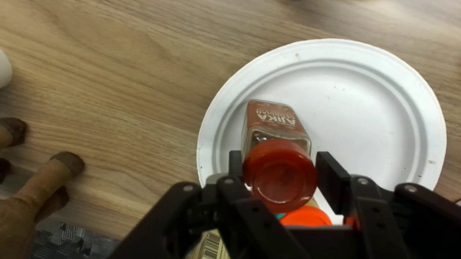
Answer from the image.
**Before I do anything, I need to know how wide the jar @ (279, 169) is.
Options: 6.1 cm | 3.8 cm**
3.8 cm

**How far are the white plate @ (361, 98) and the jar @ (279, 169) from each other?
Options: 13.2 cm | 19.3 cm**
13.2 cm

**Is the white plate @ (361, 98) or is the jar @ (279, 169) the farther one from the camera?
Options: the white plate | the jar**
the white plate

